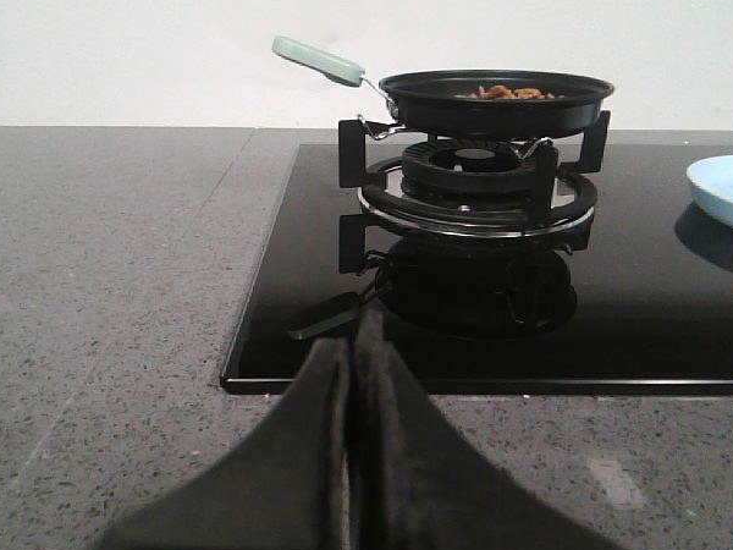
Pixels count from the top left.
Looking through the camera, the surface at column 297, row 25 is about 26.0 inches away.
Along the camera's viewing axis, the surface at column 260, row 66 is 26.8 inches out.
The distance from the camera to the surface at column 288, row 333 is 11.2 inches.
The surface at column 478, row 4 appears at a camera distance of 25.8 inches.
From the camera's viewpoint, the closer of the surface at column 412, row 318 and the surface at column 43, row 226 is the surface at column 412, row 318.
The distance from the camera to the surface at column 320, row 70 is 15.6 inches.
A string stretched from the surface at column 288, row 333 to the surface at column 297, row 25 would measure 19.2 inches.
